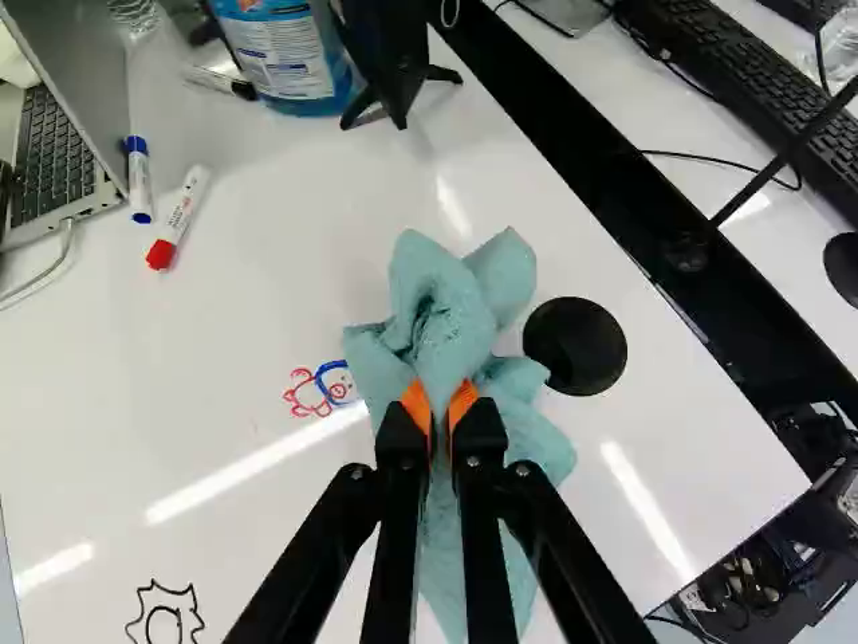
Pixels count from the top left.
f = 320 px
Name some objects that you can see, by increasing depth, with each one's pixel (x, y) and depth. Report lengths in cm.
1. black stand: [388, 43]; 24.8 cm
2. clear plastic bottle: [291, 51]; 30.9 cm
3. red marker: [161, 254]; 31.0 cm
4. black stand: [688, 254]; 31.3 cm
5. blue marker: [141, 200]; 33.1 cm
6. black keyboard: [740, 70]; 33.5 cm
7. black marker: [246, 90]; 37.7 cm

